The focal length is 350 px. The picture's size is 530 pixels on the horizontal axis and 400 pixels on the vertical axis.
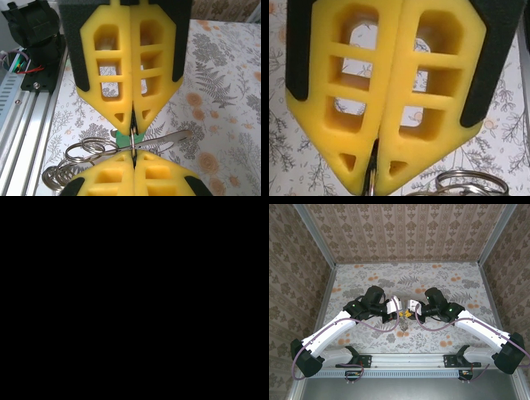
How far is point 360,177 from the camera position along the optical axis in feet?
0.32

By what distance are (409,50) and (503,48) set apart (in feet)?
0.07

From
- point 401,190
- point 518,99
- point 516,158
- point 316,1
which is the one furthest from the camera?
point 518,99

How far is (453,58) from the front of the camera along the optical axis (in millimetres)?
84

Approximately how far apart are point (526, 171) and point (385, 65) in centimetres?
29.2

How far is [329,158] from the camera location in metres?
0.10

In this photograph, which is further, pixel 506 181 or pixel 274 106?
pixel 274 106

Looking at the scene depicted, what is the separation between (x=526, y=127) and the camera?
359 mm

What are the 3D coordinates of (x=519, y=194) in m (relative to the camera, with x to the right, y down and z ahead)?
(0.108, 0.088, 0.326)

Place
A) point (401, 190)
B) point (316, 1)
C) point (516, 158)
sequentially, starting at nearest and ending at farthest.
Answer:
point (316, 1)
point (401, 190)
point (516, 158)

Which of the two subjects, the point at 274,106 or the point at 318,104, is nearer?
the point at 318,104

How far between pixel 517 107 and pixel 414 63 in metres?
0.31

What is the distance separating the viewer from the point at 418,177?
1.077 ft

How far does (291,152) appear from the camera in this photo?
0.33 metres

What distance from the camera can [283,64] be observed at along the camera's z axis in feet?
1.24

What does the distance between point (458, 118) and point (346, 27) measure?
3.7cm

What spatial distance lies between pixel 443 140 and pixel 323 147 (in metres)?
0.03

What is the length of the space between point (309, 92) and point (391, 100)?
0.02 m

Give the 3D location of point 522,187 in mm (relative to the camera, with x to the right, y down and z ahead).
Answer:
(111, 82, 330)

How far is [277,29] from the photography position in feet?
1.32

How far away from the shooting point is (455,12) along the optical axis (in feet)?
0.26

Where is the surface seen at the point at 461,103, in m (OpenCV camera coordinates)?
(0.015, 0.001, 0.089)

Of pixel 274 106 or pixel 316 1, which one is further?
pixel 274 106
